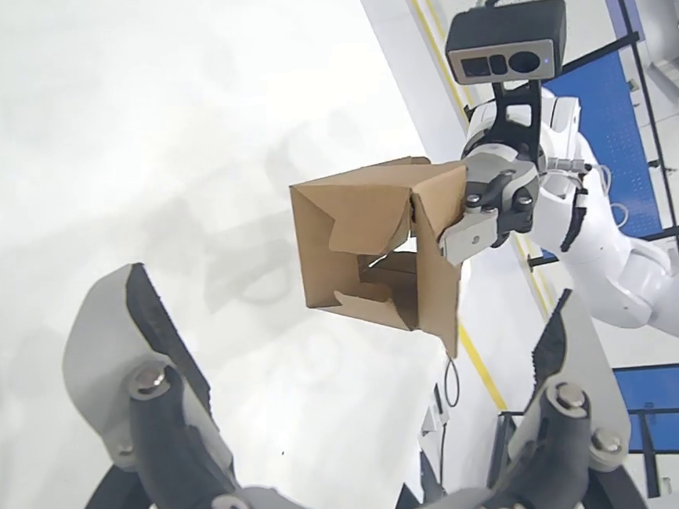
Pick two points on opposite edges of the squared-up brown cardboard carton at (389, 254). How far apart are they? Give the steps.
Physical span ≈ 8.9 cm
Endpoints: (298, 250), (445, 257)
Span in the image = √((445 - 298)² + (257 - 250)²) = 147 px
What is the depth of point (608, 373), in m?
0.09
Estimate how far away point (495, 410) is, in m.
2.18
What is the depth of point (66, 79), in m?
0.23
